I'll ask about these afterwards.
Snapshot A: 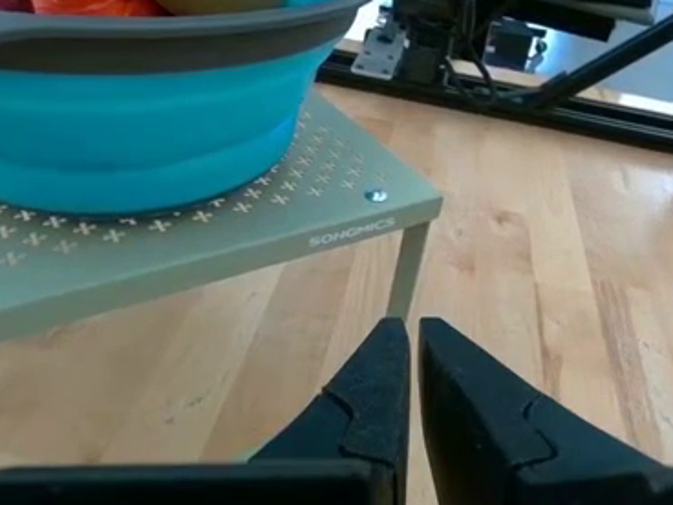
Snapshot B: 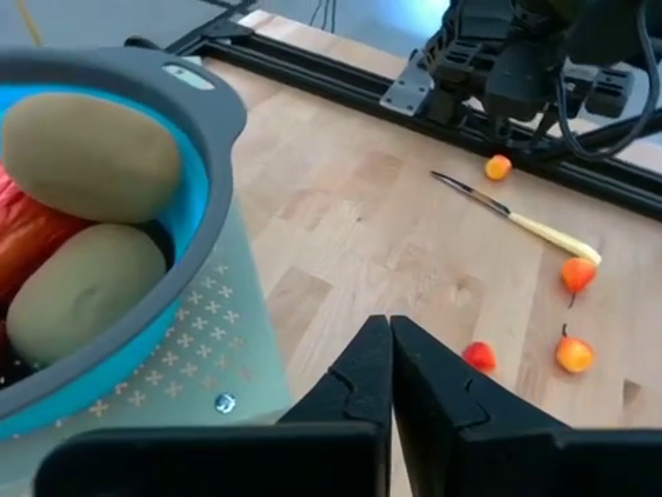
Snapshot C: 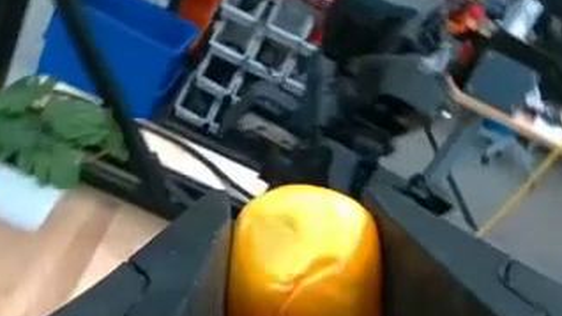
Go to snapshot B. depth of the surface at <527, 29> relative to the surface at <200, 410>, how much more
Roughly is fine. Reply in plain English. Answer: Close to 190 millimeters.
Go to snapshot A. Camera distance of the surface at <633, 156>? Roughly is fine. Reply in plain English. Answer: Estimated at 659 millimeters.
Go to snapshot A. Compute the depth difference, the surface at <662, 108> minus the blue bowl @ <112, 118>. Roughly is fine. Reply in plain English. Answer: Approximately 596 millimeters.
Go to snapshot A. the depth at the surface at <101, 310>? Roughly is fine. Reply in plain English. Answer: Somewhere near 190 millimeters.
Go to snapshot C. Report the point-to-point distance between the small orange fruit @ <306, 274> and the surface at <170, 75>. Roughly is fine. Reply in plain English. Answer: 2317 millimeters
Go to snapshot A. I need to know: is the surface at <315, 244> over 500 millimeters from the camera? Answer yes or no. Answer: No.
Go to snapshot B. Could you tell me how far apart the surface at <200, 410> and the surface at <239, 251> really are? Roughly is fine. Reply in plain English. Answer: Around 98 millimeters, point to point.
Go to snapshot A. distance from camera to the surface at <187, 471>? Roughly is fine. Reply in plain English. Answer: Around 37 millimeters.
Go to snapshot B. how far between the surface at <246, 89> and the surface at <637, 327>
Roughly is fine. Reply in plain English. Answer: roughly 578 millimeters
